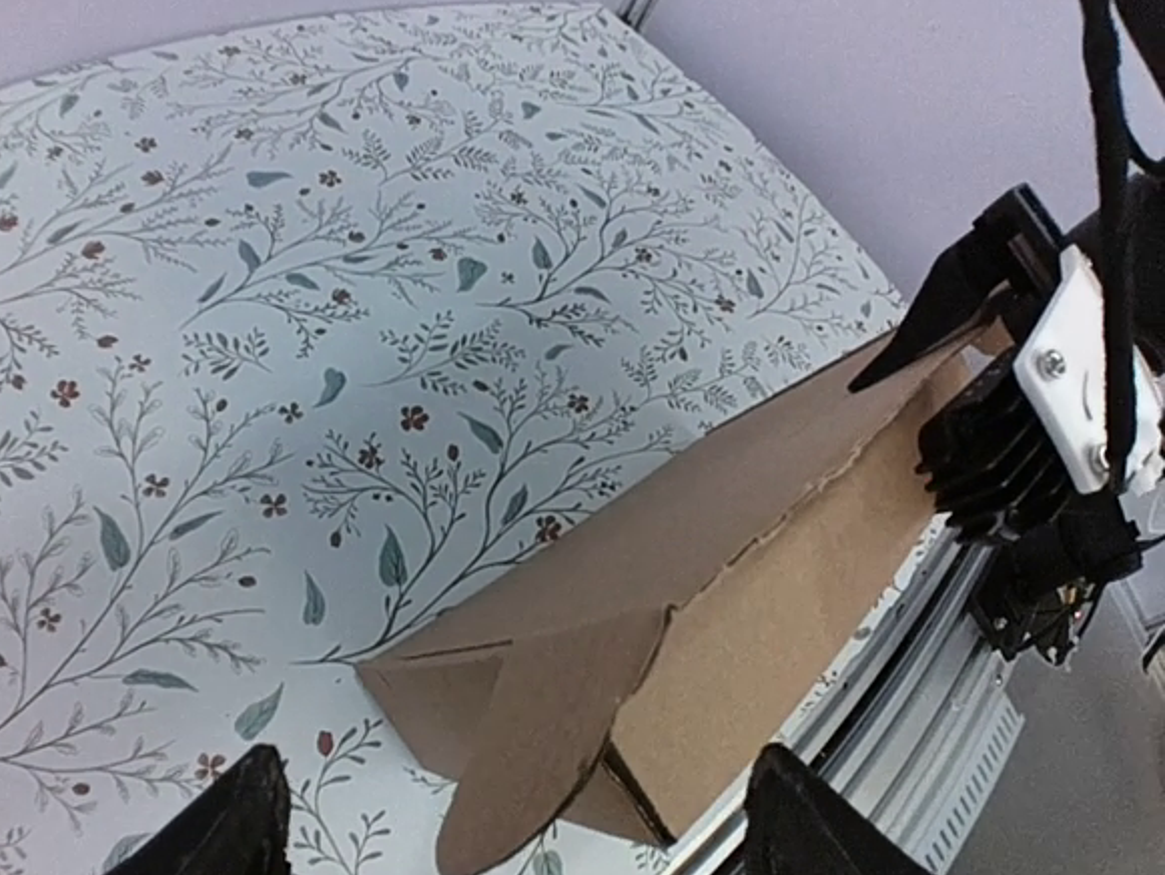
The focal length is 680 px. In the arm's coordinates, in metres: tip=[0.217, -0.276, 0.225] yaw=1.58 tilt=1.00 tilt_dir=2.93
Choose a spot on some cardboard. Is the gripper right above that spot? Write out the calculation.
Cardboard: pixel (610, 685)
Going straight down, the gripper lands at: (495, 789)
Gap right in the image ≈ 0.012 m
Gap up in the image ≈ 0.016 m
Image right, in the arm's axes = (cos(yaw), sin(yaw)) = (cos(1.58), sin(1.58)) = (-0.009, 1.000)
Image up, in the arm's axes = (-sin(yaw), cos(yaw)) = (-1.000, -0.009)
Move = gap right * image right + gap up * image up = 0.012 * (-0.009, 1.000) + 0.016 * (-1.000, -0.009) = (-0.016, 0.012) m
Target = tip + move = (0.217, -0.276) + (-0.016, 0.012) = (0.201, -0.264) m
Distance to move = sqrt((-0.016)^2 + 0.012^2) = 0.02000 m
Lined up (within 0.02 m)? 0.02000 >= 0.02, so no
